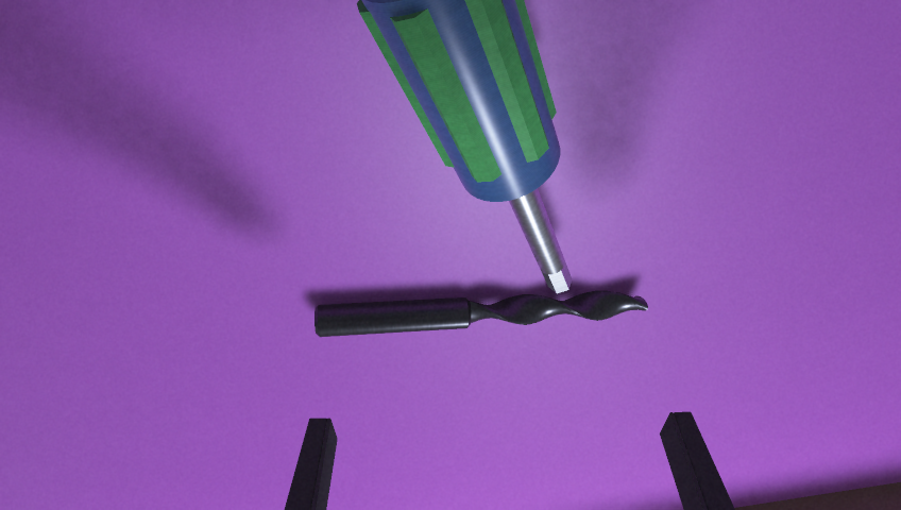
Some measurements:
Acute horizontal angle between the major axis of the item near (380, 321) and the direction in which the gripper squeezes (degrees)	6°
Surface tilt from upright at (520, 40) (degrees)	20°
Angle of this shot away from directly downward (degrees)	52°
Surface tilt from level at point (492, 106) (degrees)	11°
